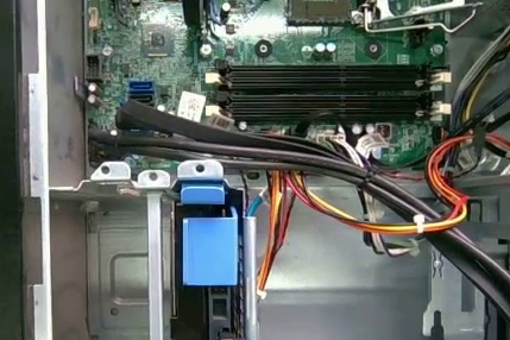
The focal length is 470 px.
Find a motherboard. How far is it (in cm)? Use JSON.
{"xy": [235, 33], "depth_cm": 31.7}
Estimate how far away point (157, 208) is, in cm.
18.4
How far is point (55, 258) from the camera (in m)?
0.260
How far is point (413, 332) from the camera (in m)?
0.341
